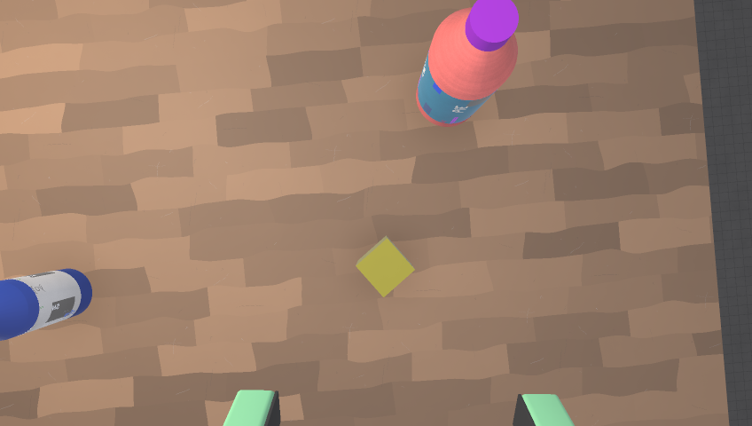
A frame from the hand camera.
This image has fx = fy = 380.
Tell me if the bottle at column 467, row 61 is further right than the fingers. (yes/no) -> yes
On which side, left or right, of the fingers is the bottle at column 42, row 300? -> left
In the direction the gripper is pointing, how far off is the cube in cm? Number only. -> 21.8
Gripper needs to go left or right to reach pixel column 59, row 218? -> left
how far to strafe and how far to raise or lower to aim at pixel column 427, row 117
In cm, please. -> right: 4.6 and up: 6.6
